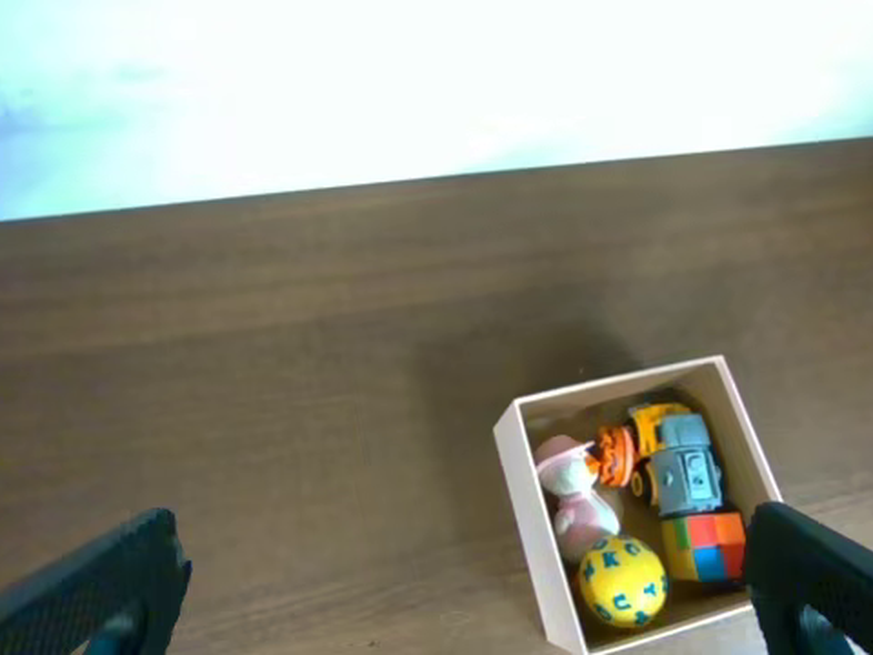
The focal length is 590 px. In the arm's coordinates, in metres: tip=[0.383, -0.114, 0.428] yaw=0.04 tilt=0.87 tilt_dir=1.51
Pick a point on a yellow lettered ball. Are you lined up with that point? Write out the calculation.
Yellow lettered ball: pixel (621, 570)
Where the gripper would land if lowered vertically: (404, 575)
Offset right in the picture: about 0.155 m
Offset up in the picture: about 0.004 m
Picture right, in the arm's axes = (cos(yaw), sin(yaw)) = (cos(0.04), sin(0.04)) = (0.999, 0.040)
Picture up, in the arm's axes = (-sin(yaw), cos(yaw)) = (-0.040, 0.999)
Move = offset right * picture right + offset up * picture up = 0.155 * (0.999, 0.040) + 0.004 * (-0.040, 0.999) = (0.155, 0.010) m
Goal = tip + move = (0.383, -0.114) + (0.155, 0.010) = (0.538, -0.104) m
Distance to move = sqrt(0.155^2 + 0.010^2) = 0.155 m
Lined up (within 0.02 m)? 0.155 >= 0.02, so no
